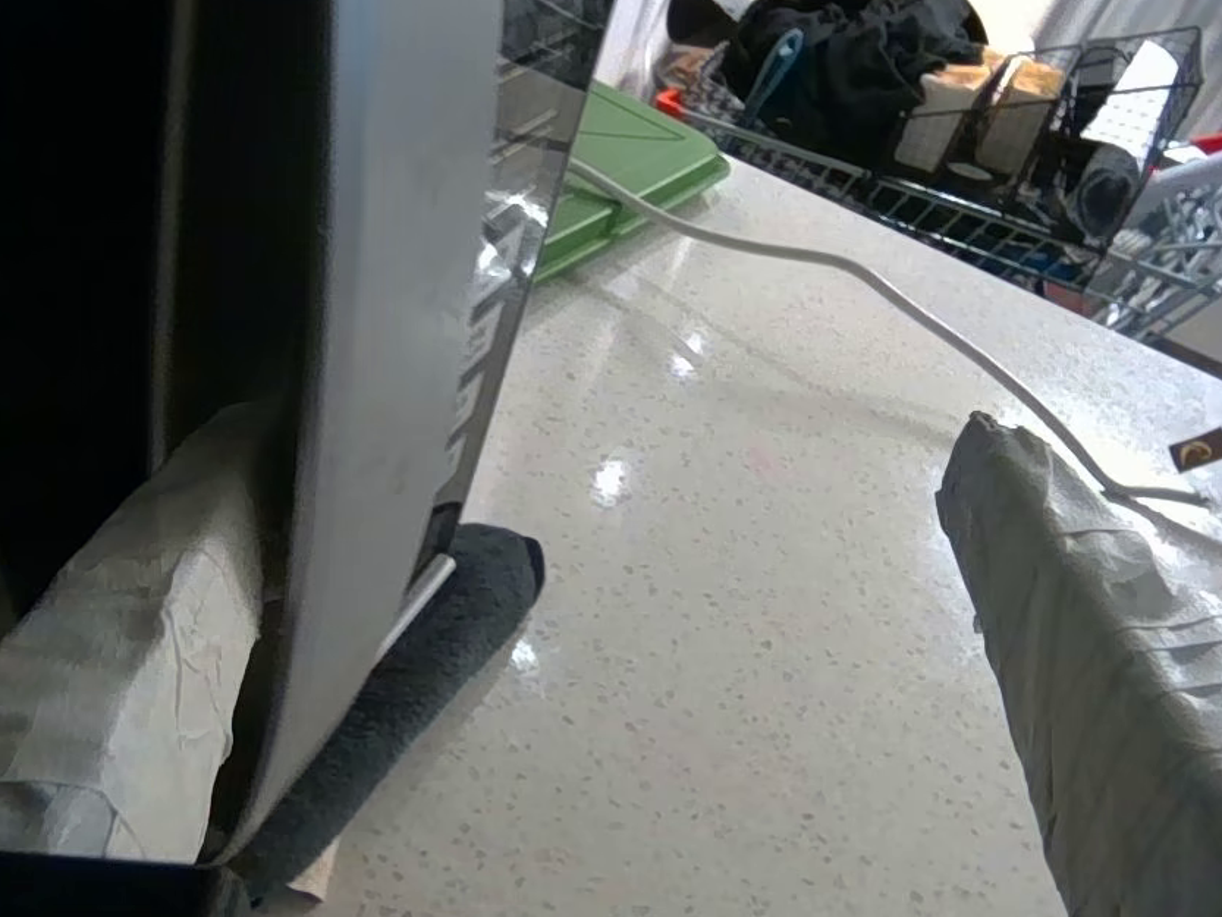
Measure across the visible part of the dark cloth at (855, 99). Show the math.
True size ≈ 18.2 cm
Edges: (848, 13), (861, 161)
Size in the image = sqrt((861 - 848)^2 + (161 - 13)^2) = 149 px
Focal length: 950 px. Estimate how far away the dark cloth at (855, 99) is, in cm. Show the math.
Distance from the camera = focal length * true size / size in the image = 950 * 18.2 / 149 = 116.0 cm
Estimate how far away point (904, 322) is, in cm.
57.2
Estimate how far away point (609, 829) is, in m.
0.279
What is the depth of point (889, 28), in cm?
110.0
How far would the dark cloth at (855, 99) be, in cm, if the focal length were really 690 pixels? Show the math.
Distance from the camera = focal length * true size / size in the image = 690 * 18.2 / 149 = 84.3 cm
